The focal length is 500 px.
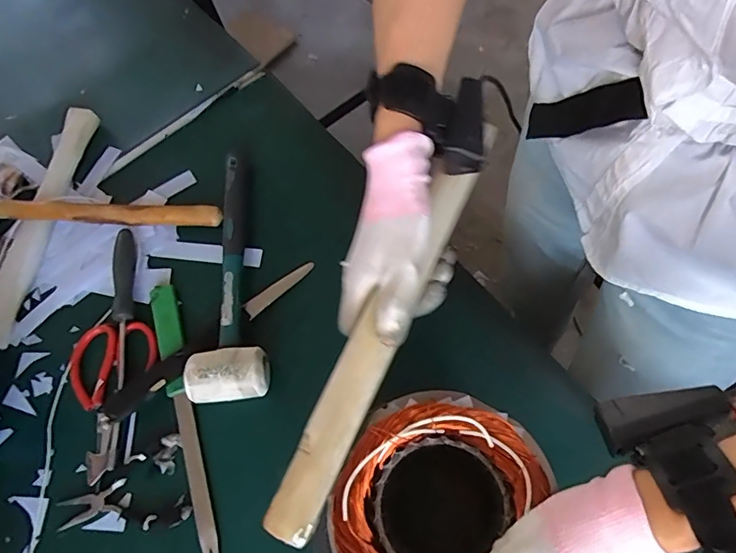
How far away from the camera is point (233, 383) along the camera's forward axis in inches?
17.77

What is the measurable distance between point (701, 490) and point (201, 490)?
388 mm

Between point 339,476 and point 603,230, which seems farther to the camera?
point 603,230

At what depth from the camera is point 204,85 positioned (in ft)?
2.14

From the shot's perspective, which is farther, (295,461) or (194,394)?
(194,394)

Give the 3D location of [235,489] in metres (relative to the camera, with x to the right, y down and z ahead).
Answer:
(-0.120, 0.192, 0.444)

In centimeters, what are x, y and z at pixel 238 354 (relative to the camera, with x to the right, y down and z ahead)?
(-12.1, 7.3, 46.2)

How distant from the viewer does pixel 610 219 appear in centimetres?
38.1

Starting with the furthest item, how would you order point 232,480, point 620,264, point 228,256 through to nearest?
point 228,256 → point 232,480 → point 620,264

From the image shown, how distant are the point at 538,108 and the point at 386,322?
0.25 meters

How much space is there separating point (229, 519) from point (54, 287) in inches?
12.51

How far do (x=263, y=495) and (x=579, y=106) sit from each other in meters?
0.43

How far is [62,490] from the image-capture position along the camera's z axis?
46.4cm

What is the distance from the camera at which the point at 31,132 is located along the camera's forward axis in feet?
2.10

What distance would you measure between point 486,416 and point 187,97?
557 millimetres

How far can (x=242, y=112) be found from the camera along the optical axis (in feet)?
2.07

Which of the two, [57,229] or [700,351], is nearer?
[700,351]

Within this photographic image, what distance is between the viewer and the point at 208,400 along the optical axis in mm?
458

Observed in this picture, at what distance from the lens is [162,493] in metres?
0.46

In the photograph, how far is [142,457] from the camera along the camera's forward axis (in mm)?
465

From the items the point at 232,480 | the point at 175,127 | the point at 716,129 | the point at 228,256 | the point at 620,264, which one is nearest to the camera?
the point at 716,129

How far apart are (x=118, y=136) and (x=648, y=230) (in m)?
0.59

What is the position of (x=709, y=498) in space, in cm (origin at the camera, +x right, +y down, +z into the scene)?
(16.7, 10.8, 23.7)
